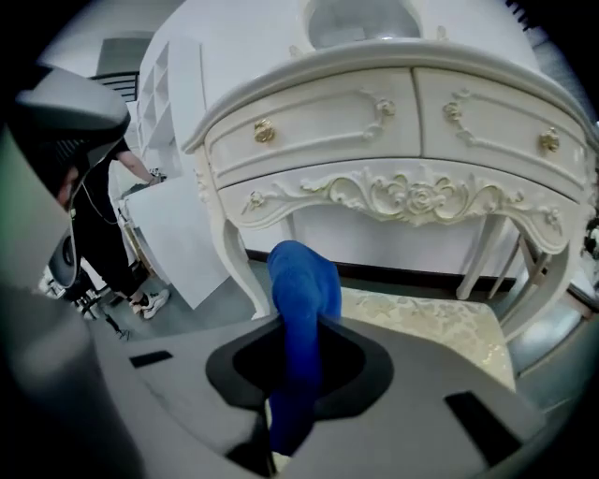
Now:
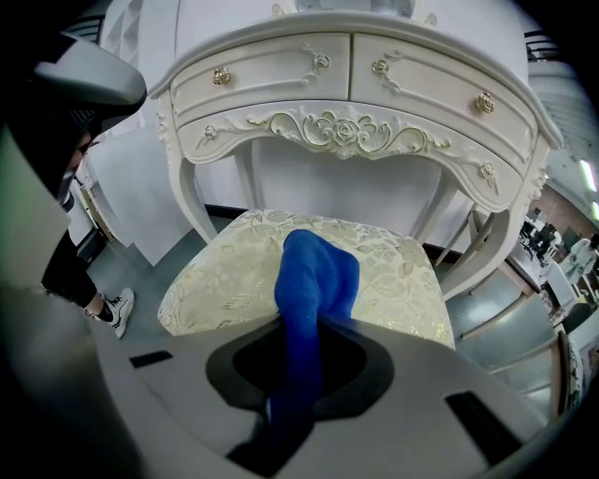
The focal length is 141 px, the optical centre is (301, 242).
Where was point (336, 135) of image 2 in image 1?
[411, 203]
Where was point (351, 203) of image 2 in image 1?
[398, 246]
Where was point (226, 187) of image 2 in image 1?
[266, 235]
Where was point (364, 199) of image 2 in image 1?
[412, 241]
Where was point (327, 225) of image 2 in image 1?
[405, 313]
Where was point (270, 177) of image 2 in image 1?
[311, 225]
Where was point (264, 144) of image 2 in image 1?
hidden
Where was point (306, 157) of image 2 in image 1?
hidden
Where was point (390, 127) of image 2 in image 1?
[468, 188]
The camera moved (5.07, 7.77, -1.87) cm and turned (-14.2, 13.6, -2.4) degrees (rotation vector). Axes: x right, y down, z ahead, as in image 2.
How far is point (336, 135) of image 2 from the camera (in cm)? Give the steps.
Match in image 1: (411, 203)
Lens distortion: too large to triangulate
Estimated depth: about 17.9 cm
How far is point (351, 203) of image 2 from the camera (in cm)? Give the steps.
Match in image 1: (398, 246)
Lens distortion: too large to triangulate
Estimated depth: about 68.2 cm
